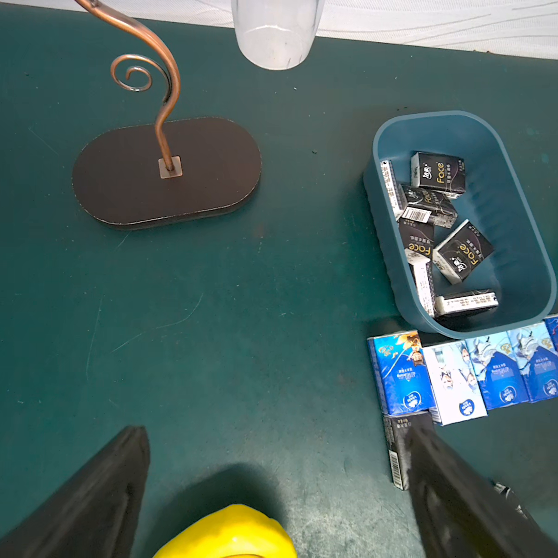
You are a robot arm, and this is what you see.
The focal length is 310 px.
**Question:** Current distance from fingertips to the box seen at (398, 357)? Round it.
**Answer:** Roughly 0.27 meters

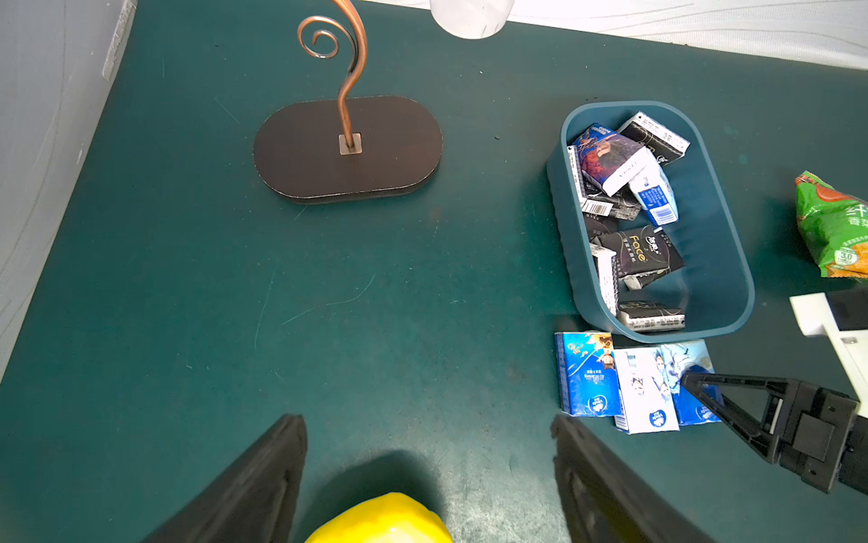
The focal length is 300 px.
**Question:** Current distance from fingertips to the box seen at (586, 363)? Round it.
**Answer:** Roughly 0.26 meters

